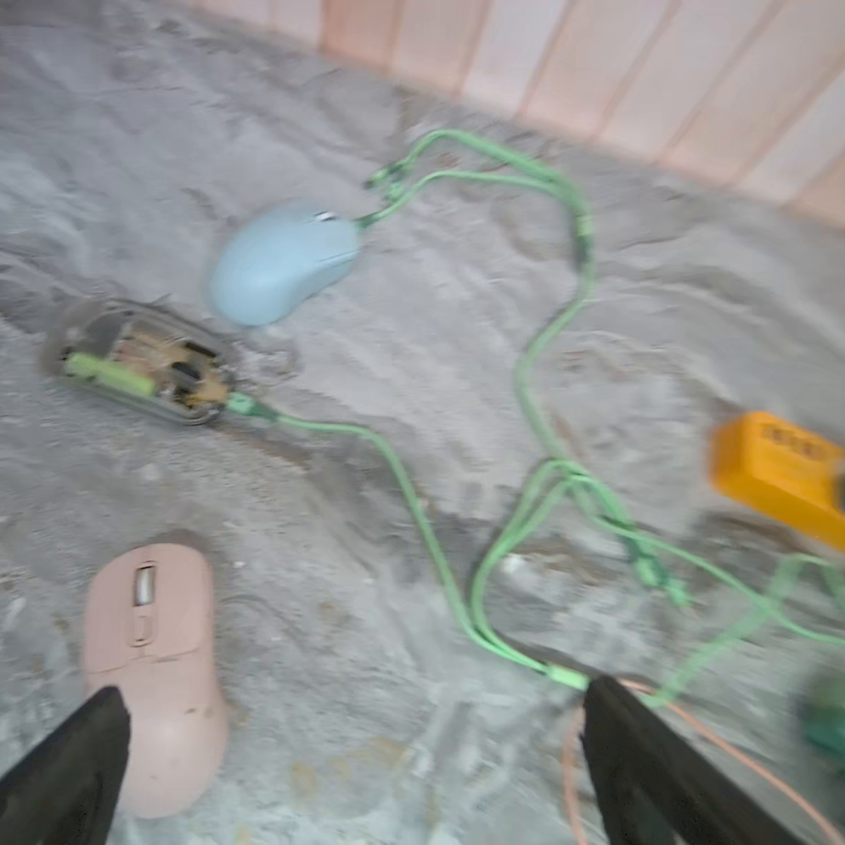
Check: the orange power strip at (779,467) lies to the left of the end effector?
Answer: No
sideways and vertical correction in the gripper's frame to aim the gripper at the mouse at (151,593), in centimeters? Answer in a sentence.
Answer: In the gripper's frame, pointing the fingers straight at the mouse at (151,593) calls for a shift of 10 centimeters left and 8 centimeters down.
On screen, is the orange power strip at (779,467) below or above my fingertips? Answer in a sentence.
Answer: In the picture, the orange power strip at (779,467) is above the fingertips.
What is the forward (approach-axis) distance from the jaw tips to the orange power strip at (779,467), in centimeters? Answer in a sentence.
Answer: The remaining forward travel before the fingers are even with the orange power strip at (779,467) is 19 centimeters.
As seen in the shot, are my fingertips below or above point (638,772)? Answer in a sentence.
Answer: In the shot, the fingertips are above point (638,772).
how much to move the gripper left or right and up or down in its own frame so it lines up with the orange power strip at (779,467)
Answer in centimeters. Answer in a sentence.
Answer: The in-plane displacement from the gripper axis to the orange power strip at (779,467) amounts to 26 centimeters right and 6 centimeters down.
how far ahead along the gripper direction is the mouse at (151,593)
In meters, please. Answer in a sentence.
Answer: Along where the gripper points, the separation between its tips and the mouse at (151,593) is 0.10 meters.
